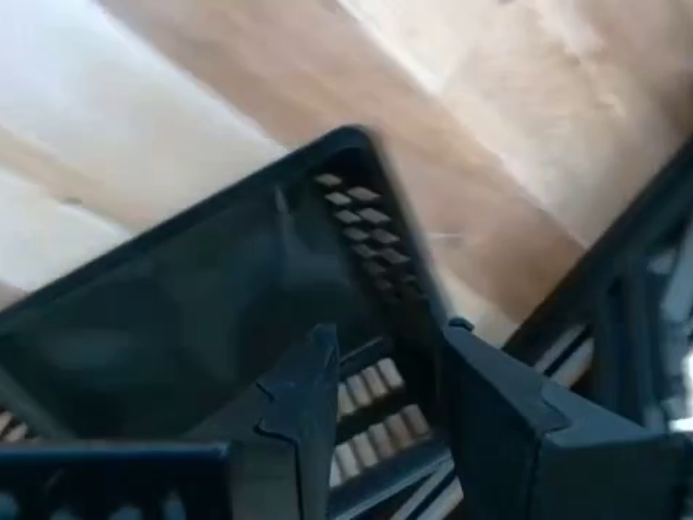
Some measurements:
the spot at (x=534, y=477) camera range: 6.2 centimetres
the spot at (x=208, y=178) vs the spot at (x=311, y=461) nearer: The spot at (x=311, y=461)
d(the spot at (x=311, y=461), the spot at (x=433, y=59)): 13.9 centimetres
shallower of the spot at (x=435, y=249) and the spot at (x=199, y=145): The spot at (x=199, y=145)
